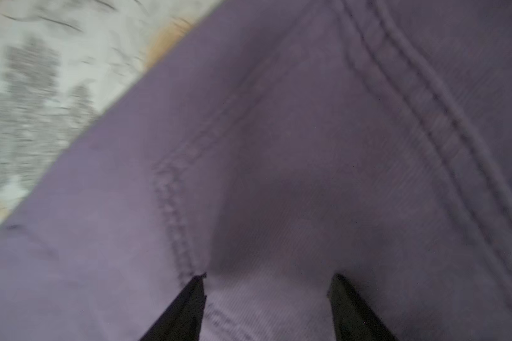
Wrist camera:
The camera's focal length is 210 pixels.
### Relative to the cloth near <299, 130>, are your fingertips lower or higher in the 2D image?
lower

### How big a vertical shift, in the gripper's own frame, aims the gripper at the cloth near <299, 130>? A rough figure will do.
up: 0.06 m

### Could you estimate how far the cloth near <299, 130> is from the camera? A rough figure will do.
around 0.09 m

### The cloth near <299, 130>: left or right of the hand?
right

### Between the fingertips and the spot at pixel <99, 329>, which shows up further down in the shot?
the spot at pixel <99, 329>

